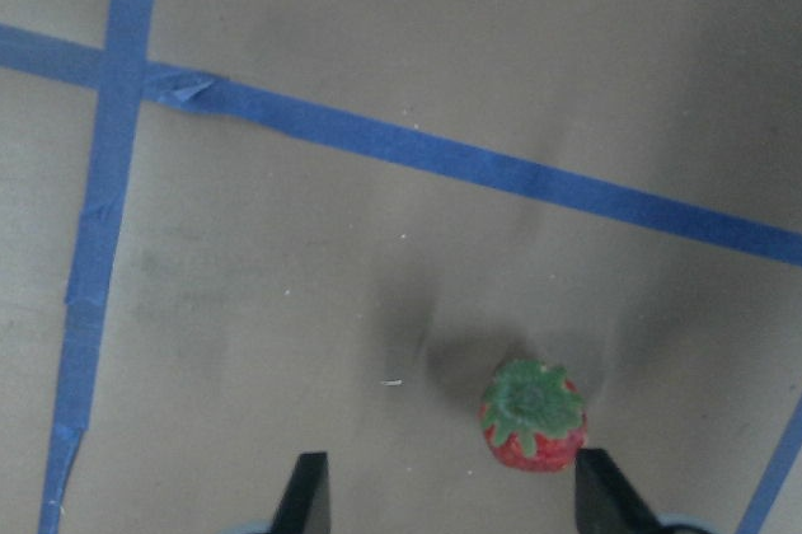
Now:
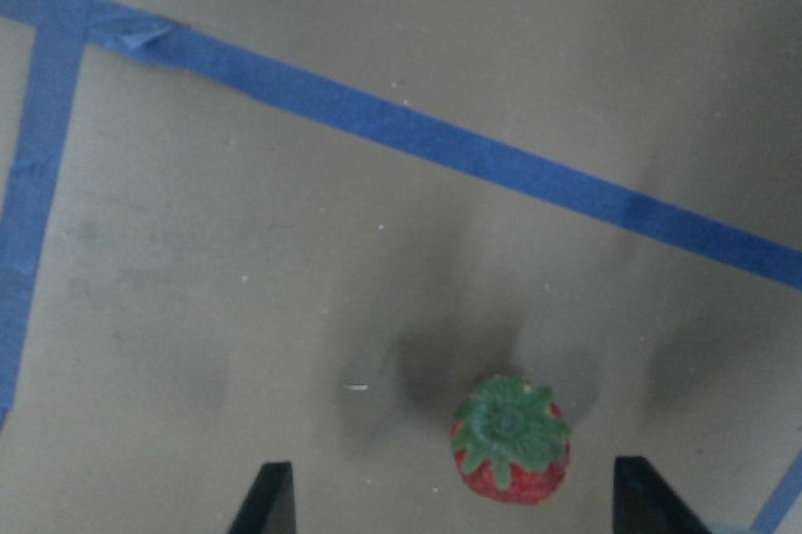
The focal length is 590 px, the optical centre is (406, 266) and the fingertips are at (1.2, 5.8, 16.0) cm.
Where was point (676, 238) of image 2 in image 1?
[661, 224]
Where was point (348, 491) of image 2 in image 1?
[391, 480]
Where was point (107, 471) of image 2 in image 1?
[174, 479]
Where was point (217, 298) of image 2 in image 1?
[265, 311]
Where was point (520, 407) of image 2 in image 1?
[539, 384]
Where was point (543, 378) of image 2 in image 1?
[556, 358]
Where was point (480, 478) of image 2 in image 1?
[509, 449]
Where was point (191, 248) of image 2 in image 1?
[239, 269]
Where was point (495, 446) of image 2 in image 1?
[519, 420]
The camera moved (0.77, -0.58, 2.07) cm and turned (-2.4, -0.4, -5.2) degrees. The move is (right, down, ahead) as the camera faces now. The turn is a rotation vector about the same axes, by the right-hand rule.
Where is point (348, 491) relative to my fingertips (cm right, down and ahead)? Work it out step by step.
Match in image 1: (391, 480)
Lens distortion: small
With the camera's turn undone = (391, 480) rotated by (2.4, 0.4, 5.2) degrees = (377, 450)
Parallax in y = 450 − 491 = -41 px
Pixels from centre = 450 − 266 = 184 px
Depth = (focal length × move down − pixels from centre × move ahead) ÷ parallax = (590 × (-0.58) − 184 × 2.07) ÷ (-41) = (-342.2 − 380.88) ÷ (-41) = -723.08 ÷ (-41) = 17.6 cm
Right of the camera = (x − centre x) × depth ÷ focal length = (348 − 406) × 17.6 ÷ 590 = -1.7 cm
Down from the camera = (y − centre y) × depth ÷ focal length = (491 − 266) × 17.6 ÷ 590 = 6.7 cm
Offset = (right, down, depth) − fingertips = (-1.7, 6.7, 17.6) − (1.2, 5.8, 16.0) = (-2.9, 0.9, 1.6) cm
Would the fingertips close on that exact spot? maybe
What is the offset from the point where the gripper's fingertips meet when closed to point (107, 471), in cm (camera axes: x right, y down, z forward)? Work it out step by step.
Match in image 1: (174, 479)
Lens distortion: small
With the camera's turn undone = (174, 479) rotated by (2.4, 0.4, 5.2) degrees = (165, 430)
Parallax in x = 165 − 107 = 58 px
Pixels from centre = 165 − 406 = -241 px
Depth = (focal length × move right − pixels from centre × move ahead) ÷ parallax = (590 × 0.77 − (-241) × 2.07) ÷ 58 = (454.3 − (-498.87)) ÷ 58 = 953.17 ÷ 58 = 16.4 cm
Right of the camera = (x − centre x) × depth ÷ focal length = (107 − 406) × 16.4 ÷ 590 = -8.3 cm
Down from the camera = (y − centre y) × depth ÷ focal length = (471 − 266) × 16.4 ÷ 590 = 5.7 cm
Offset = (right, down, depth) − fingertips = (-8.3, 5.7, 16.4) − (1.2, 5.8, 16.0) = (-9.5, -0.1, 0.4) cm
Would the fingertips close on that exact spot? no
